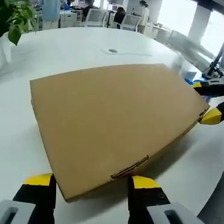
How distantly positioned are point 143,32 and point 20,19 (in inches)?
142.55

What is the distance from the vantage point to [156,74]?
8.61 inches

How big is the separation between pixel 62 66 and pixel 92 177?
36.3cm

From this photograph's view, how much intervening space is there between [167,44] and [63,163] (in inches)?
185.54

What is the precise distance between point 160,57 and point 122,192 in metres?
0.678

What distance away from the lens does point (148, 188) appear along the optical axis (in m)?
0.084

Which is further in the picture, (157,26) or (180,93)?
(157,26)

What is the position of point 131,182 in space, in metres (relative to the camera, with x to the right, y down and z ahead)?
(0.018, 0.060, 0.097)

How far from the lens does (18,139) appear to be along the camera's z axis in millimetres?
175

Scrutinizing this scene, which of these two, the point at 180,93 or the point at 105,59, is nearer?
the point at 180,93

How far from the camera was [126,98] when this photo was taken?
0.490 feet

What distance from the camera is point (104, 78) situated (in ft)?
0.547

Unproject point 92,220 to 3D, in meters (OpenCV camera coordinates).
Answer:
(-0.020, 0.146, 0.125)

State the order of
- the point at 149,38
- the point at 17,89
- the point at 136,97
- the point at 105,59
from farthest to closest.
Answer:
the point at 149,38 → the point at 105,59 → the point at 17,89 → the point at 136,97

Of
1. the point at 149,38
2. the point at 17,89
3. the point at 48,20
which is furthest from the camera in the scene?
the point at 48,20

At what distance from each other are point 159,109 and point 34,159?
19.4cm

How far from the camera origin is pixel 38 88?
132mm

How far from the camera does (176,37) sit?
3.250 m

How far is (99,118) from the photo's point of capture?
121mm

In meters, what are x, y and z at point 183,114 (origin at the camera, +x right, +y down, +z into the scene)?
(0.101, 0.002, 0.160)

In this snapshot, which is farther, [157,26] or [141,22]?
[157,26]

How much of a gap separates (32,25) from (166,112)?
51.4 centimetres

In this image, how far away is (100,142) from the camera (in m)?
0.104
